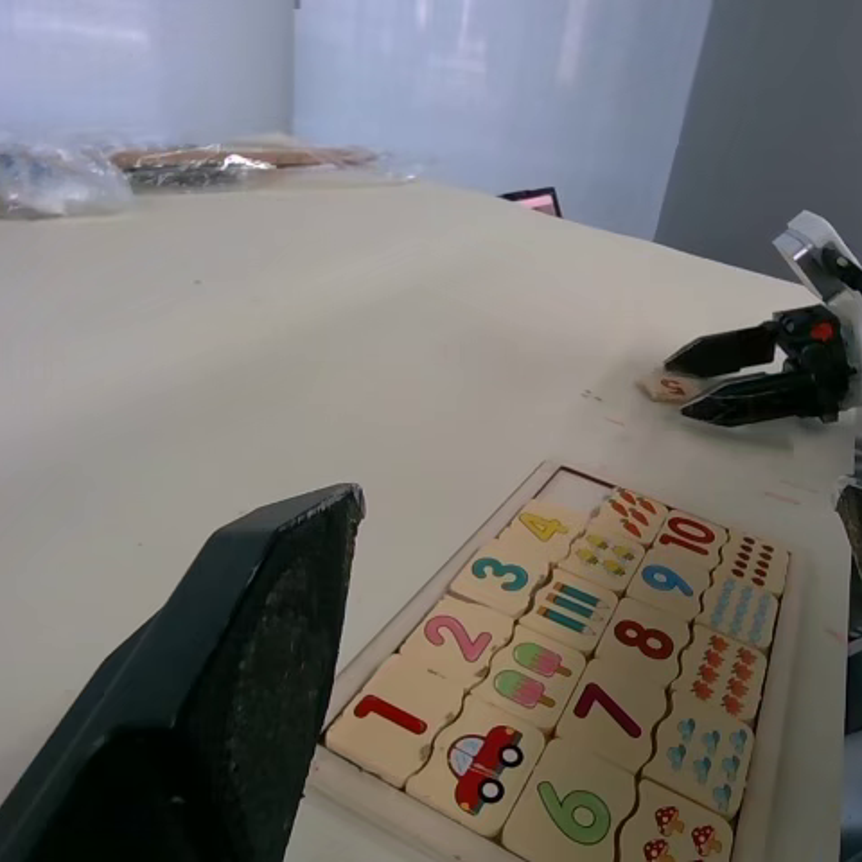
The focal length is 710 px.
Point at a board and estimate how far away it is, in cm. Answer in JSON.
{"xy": [589, 674], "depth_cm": 23.3}
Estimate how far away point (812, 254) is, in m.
0.416
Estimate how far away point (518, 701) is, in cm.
21.9
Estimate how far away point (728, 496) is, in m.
0.358
